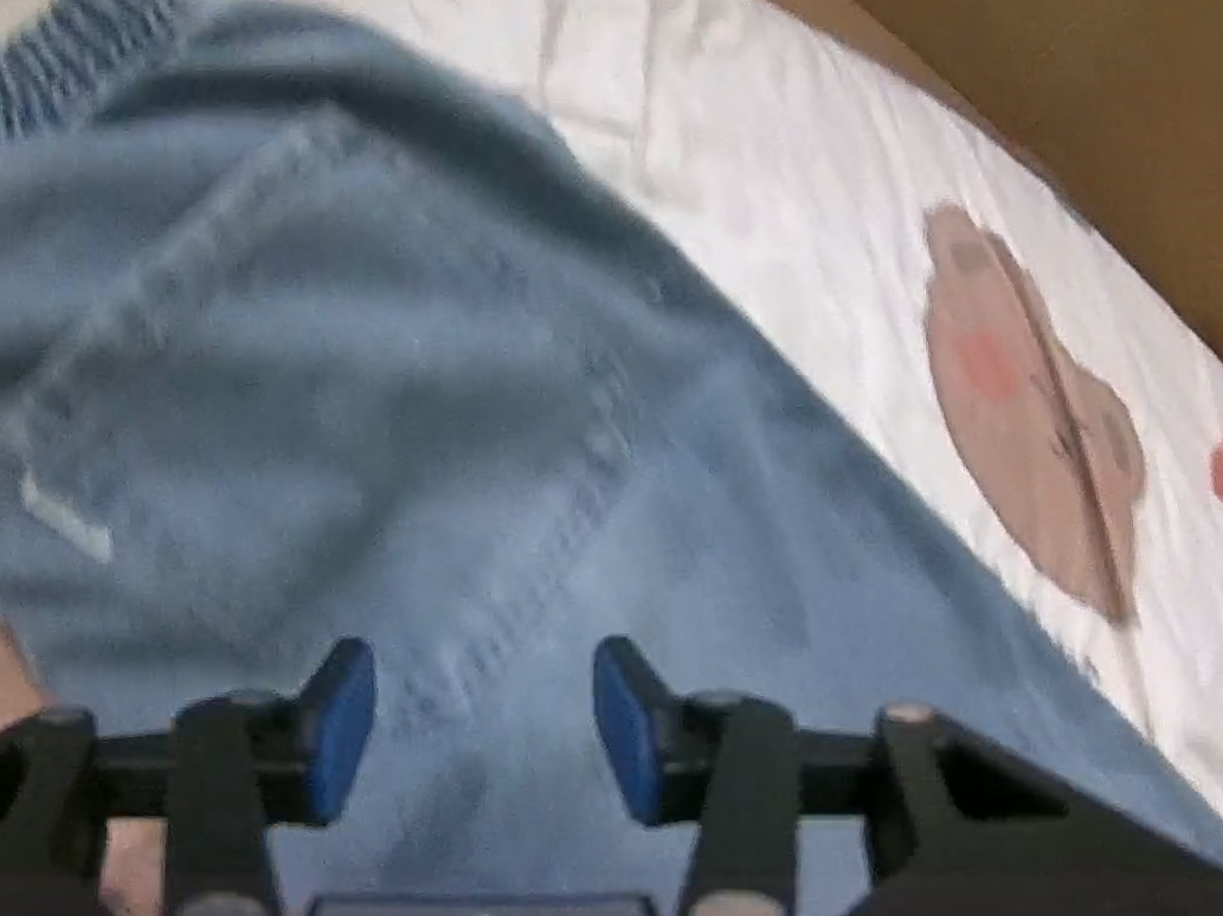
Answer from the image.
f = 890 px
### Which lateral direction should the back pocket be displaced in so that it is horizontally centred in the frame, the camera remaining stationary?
right

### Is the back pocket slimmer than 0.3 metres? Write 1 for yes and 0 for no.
1

